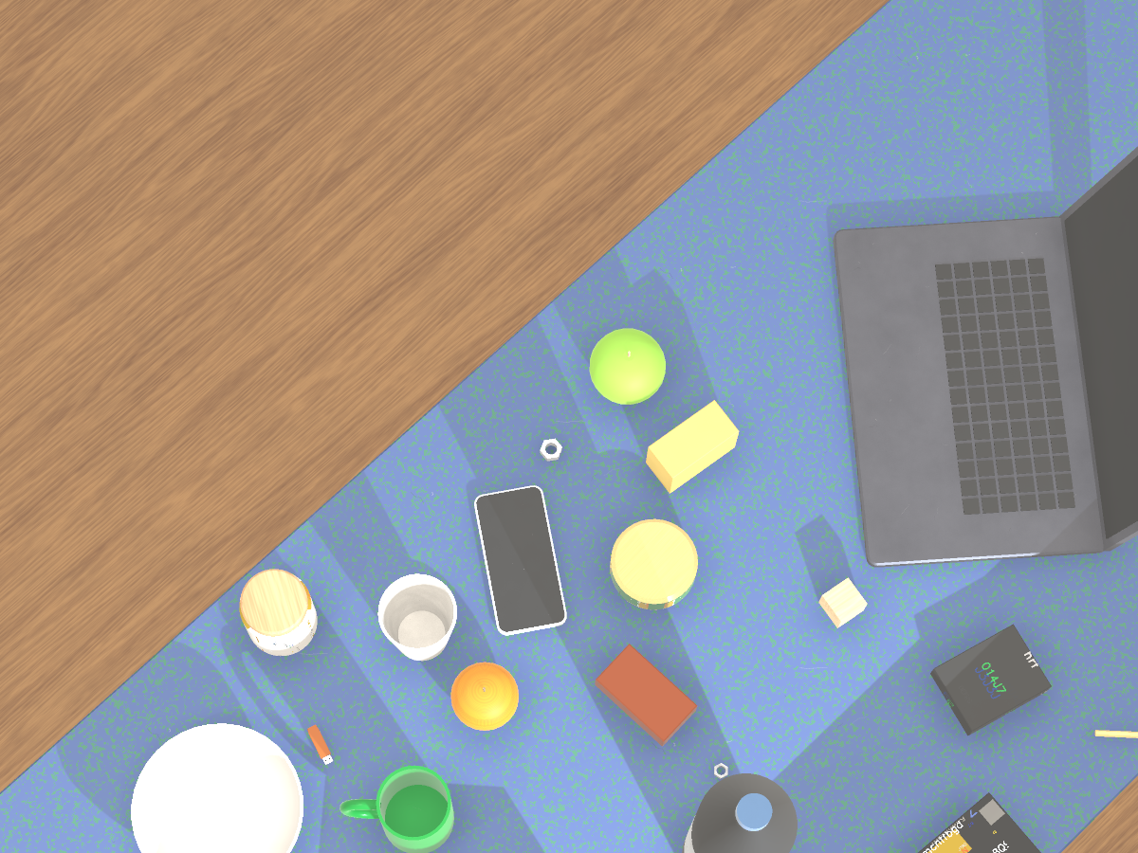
<question>So how far away from us is the mug @ (409, 809) in this picture? No need to be exact. Tell me briefly.</question>
<answer>2.5 m, roughly.</answer>
<question>Estimate the true distance between the mug @ (409, 809) and pixel (964, 262). No need to be exact. Tell me briefly.</question>
<answer>About 0.8 m.</answer>
<question>Tell me the distance between the camera and pixel (964, 262). No need to be exact. Tell me briefly.</question>
<answer>Close to 2.7 m.</answer>
<question>Camera distance of the can @ (653, 564)? No need to be exact. Answer in a sentence.</question>
<answer>The camera is 2.5 m from the can @ (653, 564).</answer>
<question>Work out how far pixel (493, 537) is from the camera's viewpoint. No need to be exact. Tell me briefly.</question>
<answer>Depth: 2.6 m.</answer>
<question>Tell me how far into the scene pixel (893, 117) sits, measured from the camera. No need to be exact. Tell me briefly.</question>
<answer>About 2.7 m.</answer>
<question>Let me know whether the block @ (646, 695) is farther from the camera than 1 m.</question>
<answer>yes</answer>
